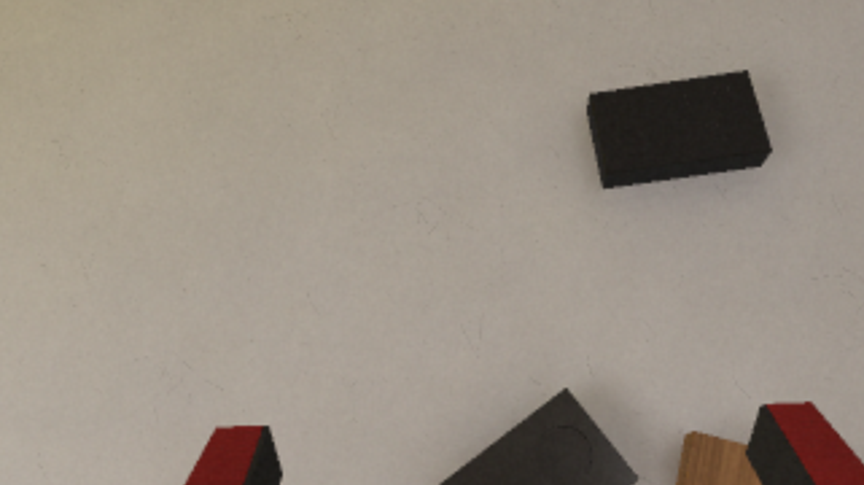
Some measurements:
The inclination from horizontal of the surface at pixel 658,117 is 0 deg.
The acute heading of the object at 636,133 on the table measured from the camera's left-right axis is 6 deg.
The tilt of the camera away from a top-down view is 24 deg.
